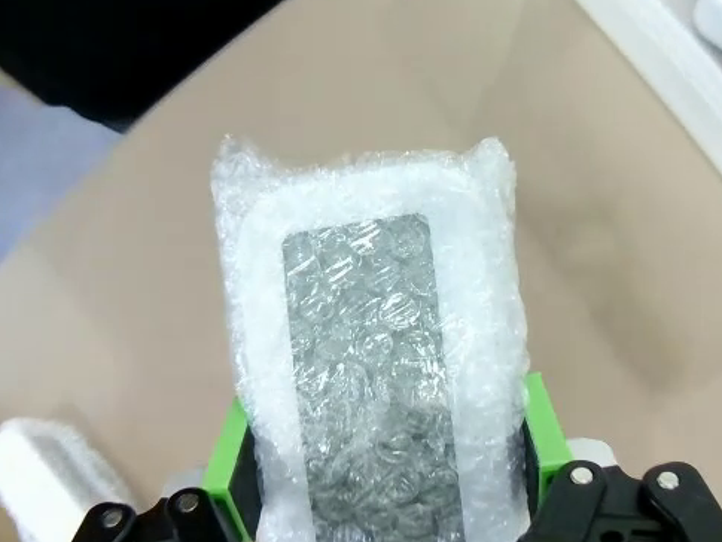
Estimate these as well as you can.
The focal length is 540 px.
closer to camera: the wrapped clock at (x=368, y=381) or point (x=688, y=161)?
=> the wrapped clock at (x=368, y=381)
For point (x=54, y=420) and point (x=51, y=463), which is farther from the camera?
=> point (x=54, y=420)
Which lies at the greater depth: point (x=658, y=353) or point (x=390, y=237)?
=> point (x=658, y=353)
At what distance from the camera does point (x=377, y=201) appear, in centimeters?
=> about 13.2 centimetres
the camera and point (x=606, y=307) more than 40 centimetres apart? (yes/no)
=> no
